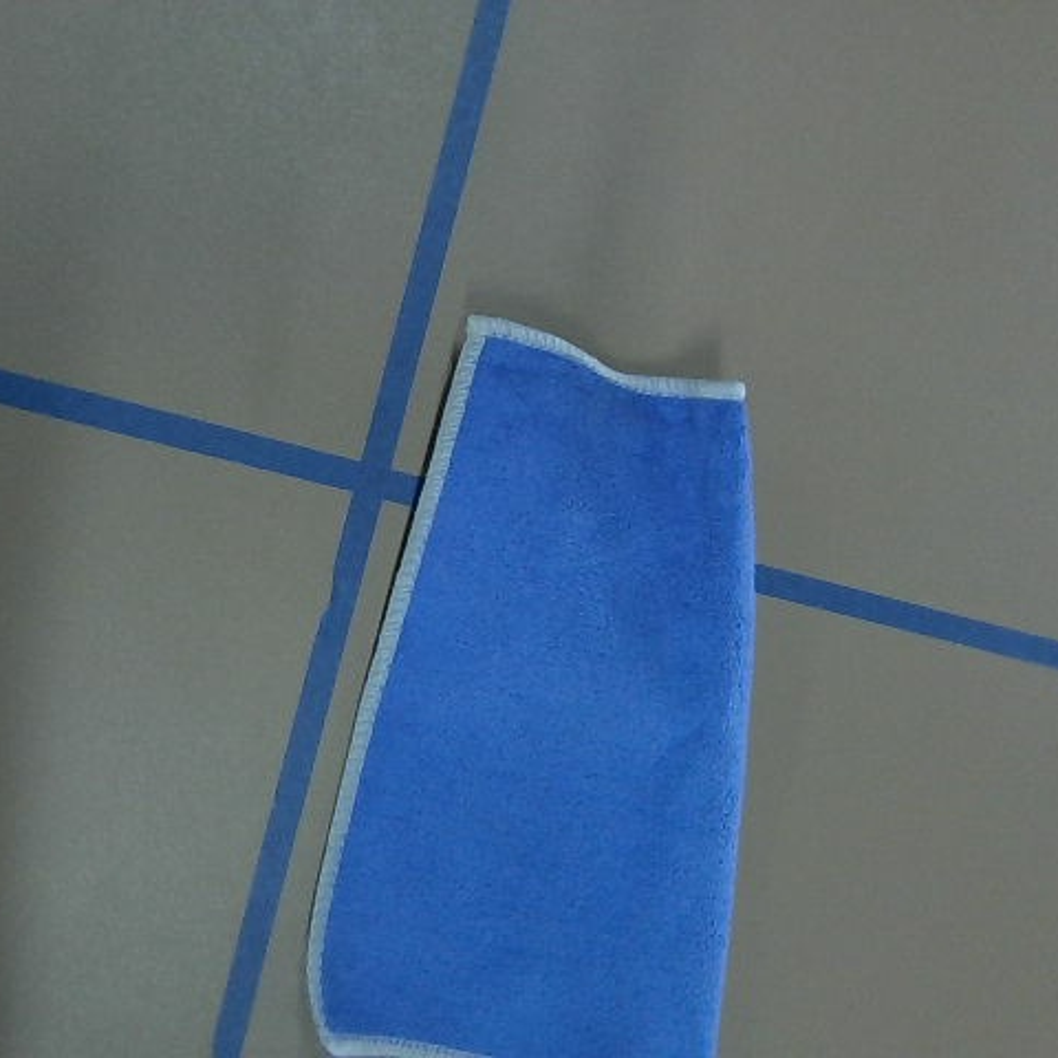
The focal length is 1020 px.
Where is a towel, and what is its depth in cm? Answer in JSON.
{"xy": [527, 876], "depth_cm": 34.8}
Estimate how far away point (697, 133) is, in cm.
33.9
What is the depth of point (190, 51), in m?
0.31
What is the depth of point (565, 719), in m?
0.34
